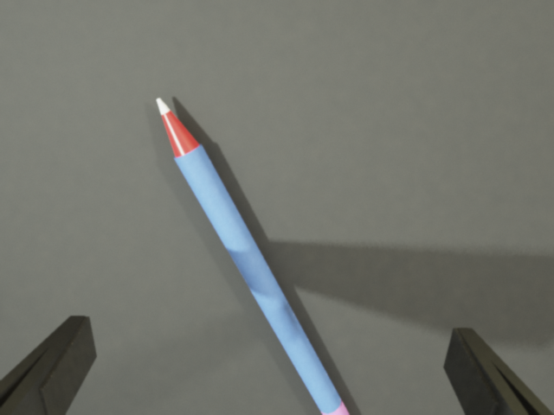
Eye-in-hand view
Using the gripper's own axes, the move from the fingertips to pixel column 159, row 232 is 3.5cm left, 0.4cm up and 4.4cm forward.
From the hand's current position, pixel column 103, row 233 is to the left.
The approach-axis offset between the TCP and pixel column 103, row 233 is 4.5cm.
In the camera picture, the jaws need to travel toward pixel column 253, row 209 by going up.
